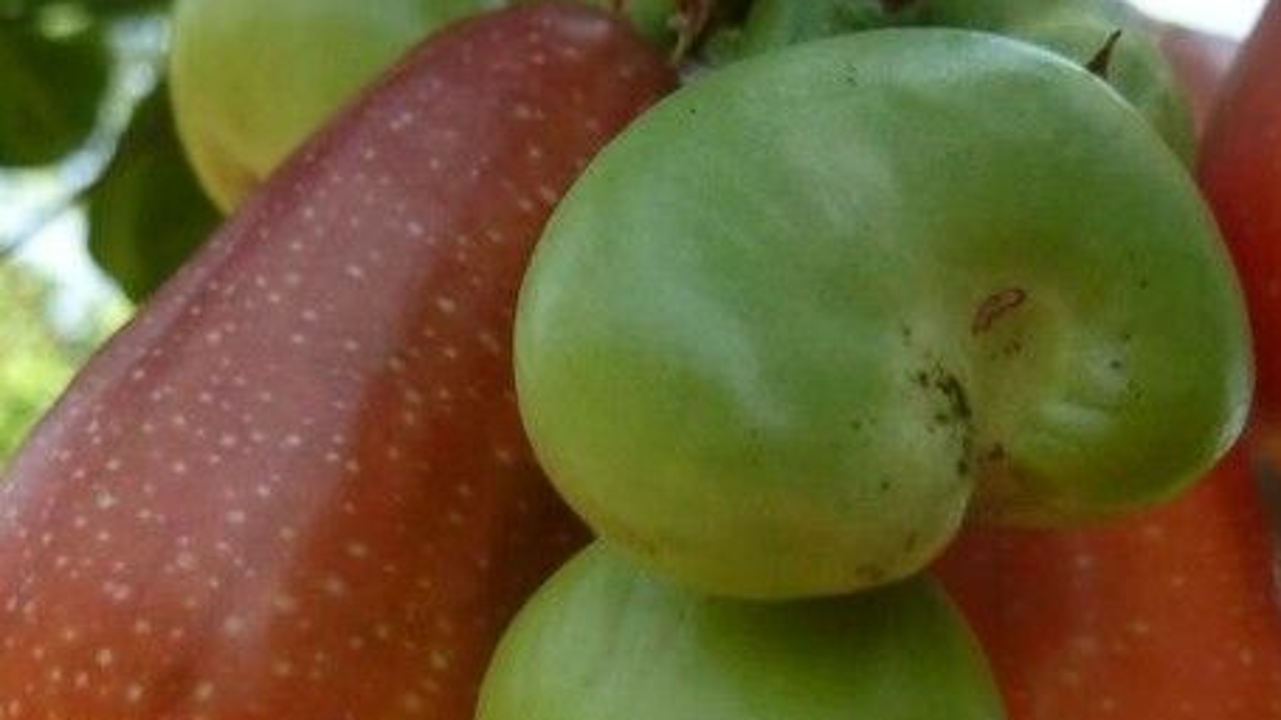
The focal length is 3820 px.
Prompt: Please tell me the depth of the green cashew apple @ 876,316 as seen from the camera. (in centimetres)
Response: 22.4

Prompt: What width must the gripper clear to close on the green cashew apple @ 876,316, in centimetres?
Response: 4.3

